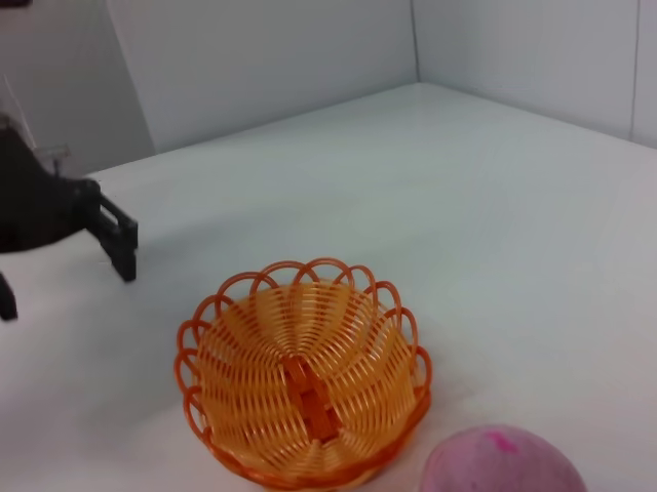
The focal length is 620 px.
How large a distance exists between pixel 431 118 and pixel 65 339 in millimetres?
492

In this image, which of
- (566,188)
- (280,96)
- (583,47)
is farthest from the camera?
(280,96)

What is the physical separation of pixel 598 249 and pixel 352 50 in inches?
21.85

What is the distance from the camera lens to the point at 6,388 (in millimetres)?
408

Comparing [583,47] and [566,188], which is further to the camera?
[583,47]

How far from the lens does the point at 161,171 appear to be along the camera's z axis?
0.76m

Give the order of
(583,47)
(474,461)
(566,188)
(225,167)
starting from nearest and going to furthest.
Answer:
(474,461) → (566,188) → (583,47) → (225,167)

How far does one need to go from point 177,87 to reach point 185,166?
0.13 meters

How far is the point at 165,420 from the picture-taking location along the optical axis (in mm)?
354

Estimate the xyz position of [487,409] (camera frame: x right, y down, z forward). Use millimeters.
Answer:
(77, 83, 318)

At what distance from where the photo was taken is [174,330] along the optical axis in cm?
43.5

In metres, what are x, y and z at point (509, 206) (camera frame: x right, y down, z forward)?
(0.144, -0.034, 0.514)

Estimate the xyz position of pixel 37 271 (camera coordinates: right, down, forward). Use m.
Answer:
(-0.266, 0.021, 0.561)

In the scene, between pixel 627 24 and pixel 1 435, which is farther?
pixel 627 24

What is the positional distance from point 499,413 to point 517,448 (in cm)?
8.6

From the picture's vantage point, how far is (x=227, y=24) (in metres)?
0.81

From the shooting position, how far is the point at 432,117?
2.498ft

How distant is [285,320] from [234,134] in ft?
1.68

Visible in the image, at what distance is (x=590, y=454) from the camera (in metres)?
0.28

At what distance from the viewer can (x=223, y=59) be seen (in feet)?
2.71

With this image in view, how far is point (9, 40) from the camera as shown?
105.7 cm

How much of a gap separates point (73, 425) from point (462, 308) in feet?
0.80
